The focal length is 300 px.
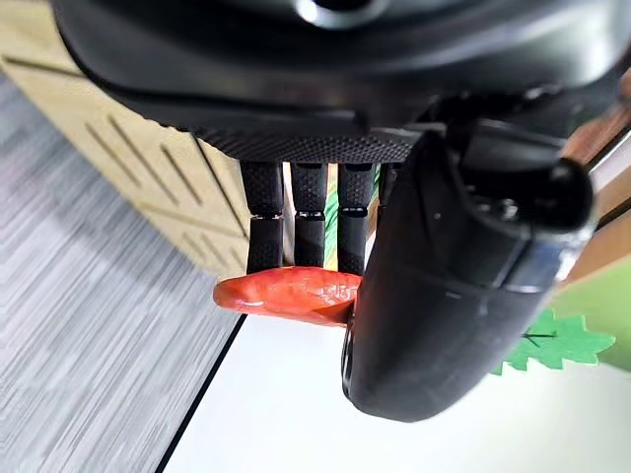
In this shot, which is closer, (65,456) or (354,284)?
(354,284)

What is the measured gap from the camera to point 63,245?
81.0cm

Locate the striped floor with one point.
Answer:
[89, 324]

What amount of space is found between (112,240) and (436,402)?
1.14m

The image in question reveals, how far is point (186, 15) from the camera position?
1.50 inches

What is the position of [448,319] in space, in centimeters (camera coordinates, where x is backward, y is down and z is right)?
(-5.6, 1.3, 2.2)

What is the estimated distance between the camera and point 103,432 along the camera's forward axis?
3.889ft

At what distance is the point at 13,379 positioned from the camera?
78.3 cm

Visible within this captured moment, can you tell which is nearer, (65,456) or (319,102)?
(319,102)

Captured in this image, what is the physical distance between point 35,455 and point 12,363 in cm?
38.3

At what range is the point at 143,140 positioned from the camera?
0.58m

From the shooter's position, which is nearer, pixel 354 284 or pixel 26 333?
pixel 354 284

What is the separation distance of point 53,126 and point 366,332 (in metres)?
0.97

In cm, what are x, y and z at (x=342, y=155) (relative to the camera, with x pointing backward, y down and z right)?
(-10.7, -3.4, 0.4)

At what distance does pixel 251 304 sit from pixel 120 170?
82.2 cm

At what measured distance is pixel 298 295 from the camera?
124mm

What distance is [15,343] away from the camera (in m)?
0.76

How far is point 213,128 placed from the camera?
2.45 inches
